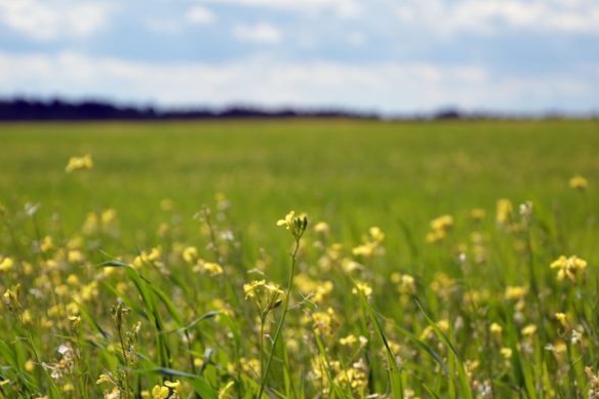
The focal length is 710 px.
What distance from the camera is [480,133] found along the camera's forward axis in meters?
44.9

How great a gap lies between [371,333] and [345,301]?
0.90 m

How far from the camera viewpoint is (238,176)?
63.7ft

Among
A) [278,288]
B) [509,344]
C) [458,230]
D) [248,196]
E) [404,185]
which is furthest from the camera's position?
[404,185]

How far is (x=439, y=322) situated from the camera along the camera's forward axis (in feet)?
11.9

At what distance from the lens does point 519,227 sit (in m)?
3.71

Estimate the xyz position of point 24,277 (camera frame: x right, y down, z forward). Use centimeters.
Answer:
(-125, 35, 321)

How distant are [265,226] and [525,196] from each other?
19.5 ft

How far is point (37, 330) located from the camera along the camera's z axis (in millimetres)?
3137

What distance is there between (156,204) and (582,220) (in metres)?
7.08

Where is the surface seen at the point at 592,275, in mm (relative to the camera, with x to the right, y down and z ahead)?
(2004, 519, 4853)

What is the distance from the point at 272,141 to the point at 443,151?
493 inches

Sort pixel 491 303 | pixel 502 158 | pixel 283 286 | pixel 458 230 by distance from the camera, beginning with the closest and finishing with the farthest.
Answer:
pixel 491 303 → pixel 283 286 → pixel 458 230 → pixel 502 158

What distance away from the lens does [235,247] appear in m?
3.19

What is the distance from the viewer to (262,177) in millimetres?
18694

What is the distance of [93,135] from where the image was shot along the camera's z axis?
49003 millimetres

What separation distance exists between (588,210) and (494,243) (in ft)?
14.0

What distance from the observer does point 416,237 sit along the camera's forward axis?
7542 mm

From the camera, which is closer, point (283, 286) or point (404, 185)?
point (283, 286)

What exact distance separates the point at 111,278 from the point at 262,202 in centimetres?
851

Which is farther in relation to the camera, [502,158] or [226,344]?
[502,158]

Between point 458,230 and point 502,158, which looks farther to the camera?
point 502,158

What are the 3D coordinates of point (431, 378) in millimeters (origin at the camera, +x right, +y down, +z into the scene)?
(616, 840, 3313)
